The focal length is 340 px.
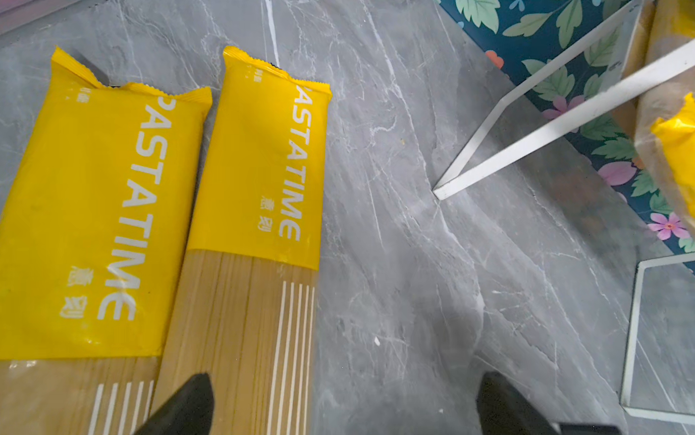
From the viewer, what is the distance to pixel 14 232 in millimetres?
162

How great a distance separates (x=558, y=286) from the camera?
37.1 cm

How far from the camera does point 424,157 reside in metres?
0.339

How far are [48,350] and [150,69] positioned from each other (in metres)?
0.177

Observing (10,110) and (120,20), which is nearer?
(10,110)

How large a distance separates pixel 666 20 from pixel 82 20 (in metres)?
0.429

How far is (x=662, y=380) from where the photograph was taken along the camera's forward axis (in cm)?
40.5

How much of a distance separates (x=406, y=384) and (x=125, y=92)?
0.853ft

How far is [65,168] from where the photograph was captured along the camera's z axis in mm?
175

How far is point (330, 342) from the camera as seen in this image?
238 mm

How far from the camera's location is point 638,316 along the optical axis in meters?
0.425

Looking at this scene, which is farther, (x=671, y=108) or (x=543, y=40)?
(x=543, y=40)

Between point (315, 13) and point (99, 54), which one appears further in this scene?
point (315, 13)

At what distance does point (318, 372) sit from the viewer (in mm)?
229

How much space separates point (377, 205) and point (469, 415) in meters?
0.171

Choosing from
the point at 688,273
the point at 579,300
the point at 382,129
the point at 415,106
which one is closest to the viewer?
the point at 382,129

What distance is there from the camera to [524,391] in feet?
0.290

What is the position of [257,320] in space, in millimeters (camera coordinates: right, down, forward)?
(-51, 54, 197)

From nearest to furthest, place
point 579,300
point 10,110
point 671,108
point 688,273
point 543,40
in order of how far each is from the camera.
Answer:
1. point 671,108
2. point 10,110
3. point 579,300
4. point 543,40
5. point 688,273

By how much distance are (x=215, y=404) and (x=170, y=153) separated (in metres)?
0.134

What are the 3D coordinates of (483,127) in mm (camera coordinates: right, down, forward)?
(163, -101, 398)

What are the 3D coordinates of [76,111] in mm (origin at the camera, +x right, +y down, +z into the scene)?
(-148, -55, 184)

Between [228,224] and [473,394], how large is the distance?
22.7cm
